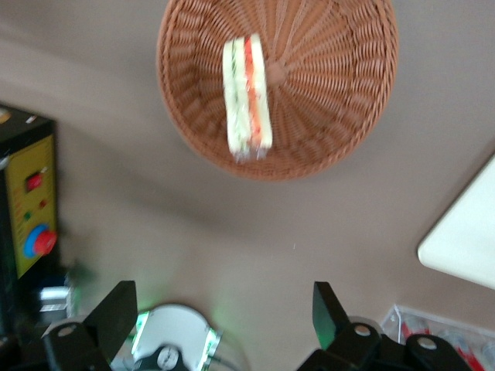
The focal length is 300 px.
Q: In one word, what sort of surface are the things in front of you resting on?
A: Table
Q: How far do the fingertips need to slide left or right to match up with the sandwich at (247, 93)?
A: Just about 1.1 cm right.
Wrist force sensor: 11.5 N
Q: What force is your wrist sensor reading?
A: 11.5 N
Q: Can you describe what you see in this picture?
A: A wrapped sandwich-like item sits in a round brown wicker basket on a grey surface, with a black-and-yellow control box on the left, a white object on the right and my black gripper fingers at the bottom.
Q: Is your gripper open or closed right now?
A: It's open.
Q: Along the approach axis, how far is the sandwich at (247, 93) ahead of the jaws?
A: Close to 21.1 cm.
